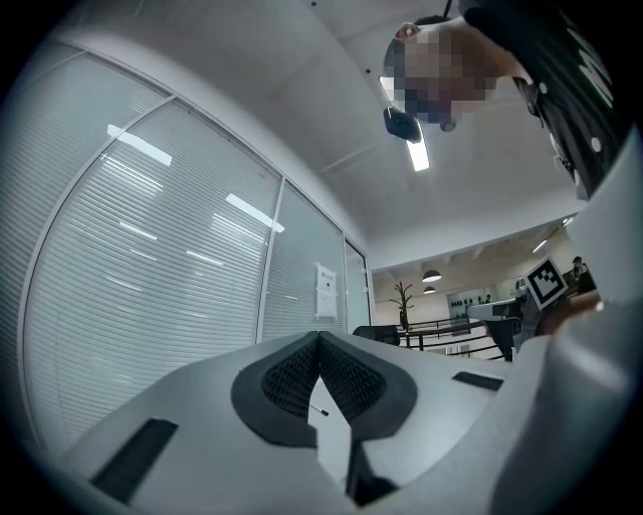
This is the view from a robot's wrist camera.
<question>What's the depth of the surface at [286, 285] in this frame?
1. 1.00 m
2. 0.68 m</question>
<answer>1</answer>
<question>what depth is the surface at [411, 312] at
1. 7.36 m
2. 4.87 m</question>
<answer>2</answer>
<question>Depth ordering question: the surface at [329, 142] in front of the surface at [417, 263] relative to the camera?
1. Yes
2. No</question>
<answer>1</answer>
